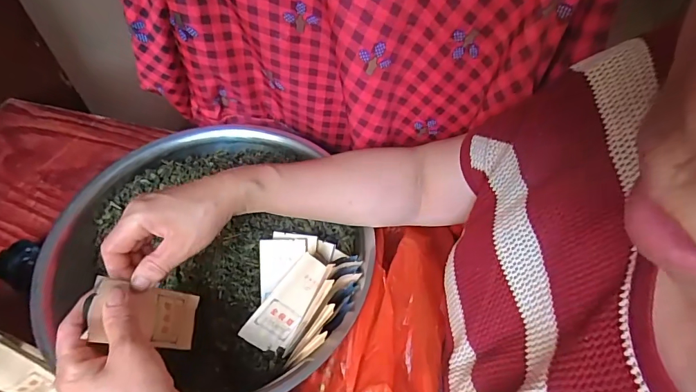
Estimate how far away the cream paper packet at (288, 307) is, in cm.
43.7
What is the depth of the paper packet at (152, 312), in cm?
36.5
